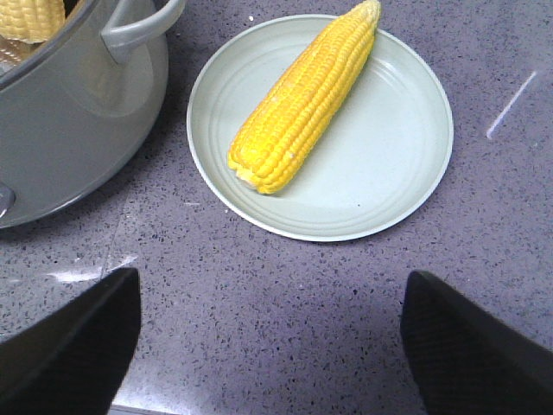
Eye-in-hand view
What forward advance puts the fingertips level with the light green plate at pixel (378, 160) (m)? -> 0.212
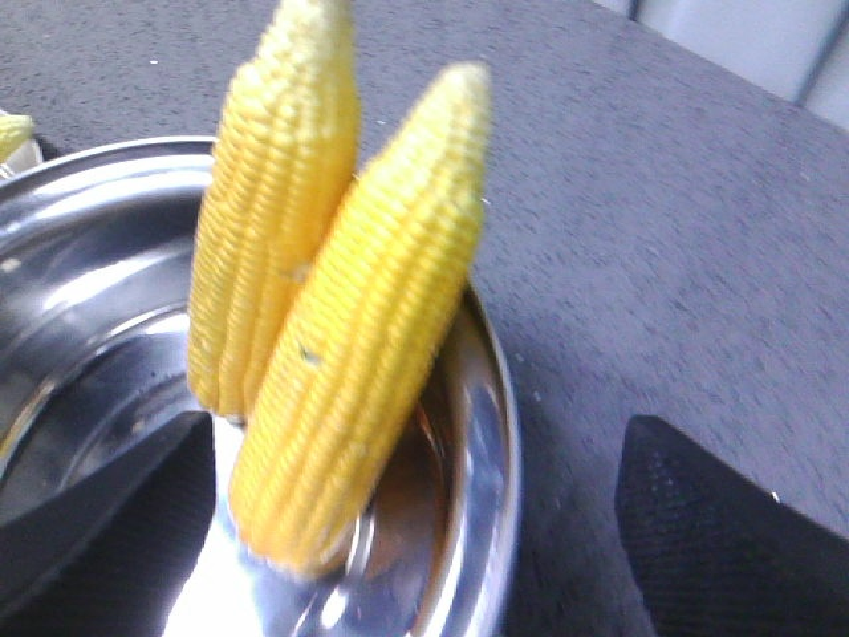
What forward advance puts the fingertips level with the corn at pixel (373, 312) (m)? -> 0.066
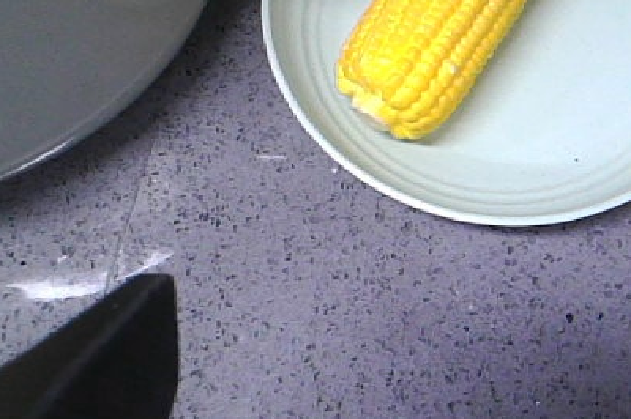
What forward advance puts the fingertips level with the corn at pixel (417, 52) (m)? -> 0.177
